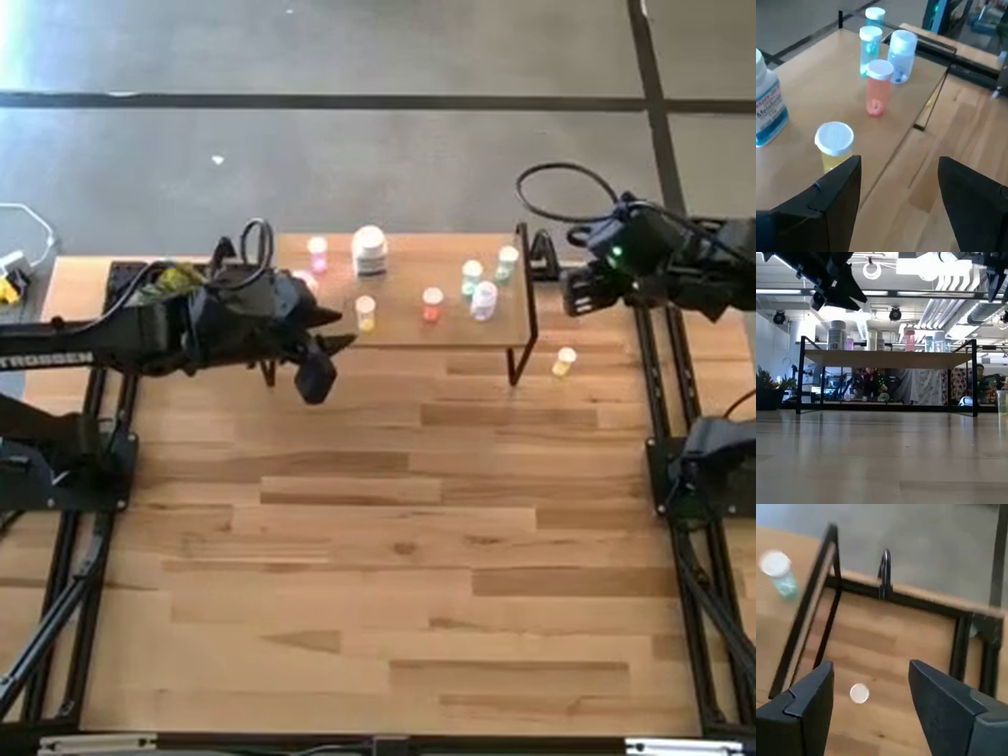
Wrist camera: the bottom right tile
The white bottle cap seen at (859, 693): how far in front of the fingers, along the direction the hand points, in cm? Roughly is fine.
18

